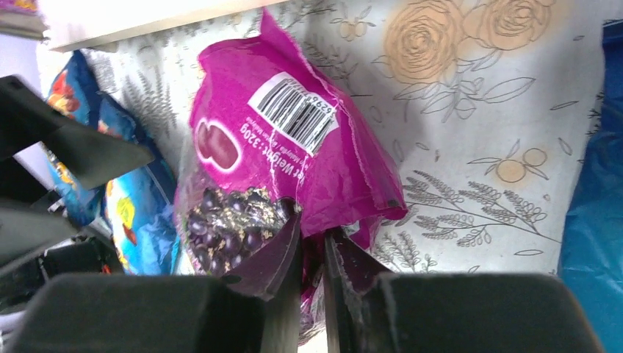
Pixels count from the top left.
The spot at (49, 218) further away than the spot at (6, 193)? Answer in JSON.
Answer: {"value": false}
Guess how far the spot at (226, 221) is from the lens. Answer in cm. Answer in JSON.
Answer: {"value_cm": 16.3}
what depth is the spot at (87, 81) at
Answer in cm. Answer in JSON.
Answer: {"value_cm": 41.4}
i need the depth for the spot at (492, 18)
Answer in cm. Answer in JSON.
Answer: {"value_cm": 14.1}
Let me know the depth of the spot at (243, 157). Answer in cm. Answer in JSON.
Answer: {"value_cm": 14.8}
